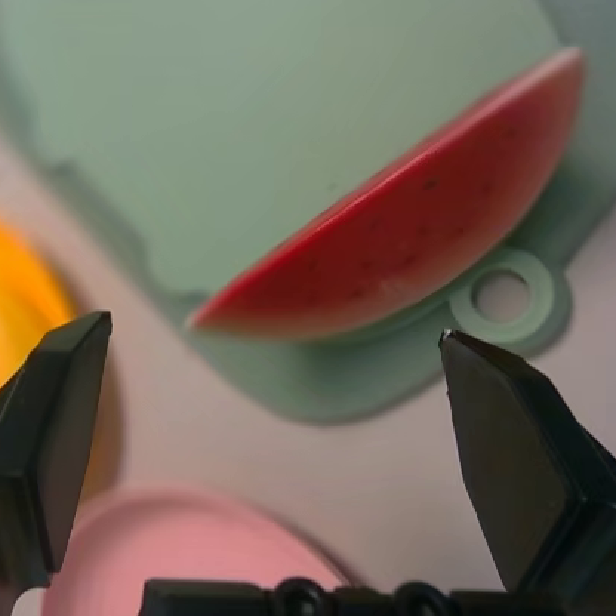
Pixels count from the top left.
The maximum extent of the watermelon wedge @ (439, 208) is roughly 0.11 metres.
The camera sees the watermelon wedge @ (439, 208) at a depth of 0.17 metres.
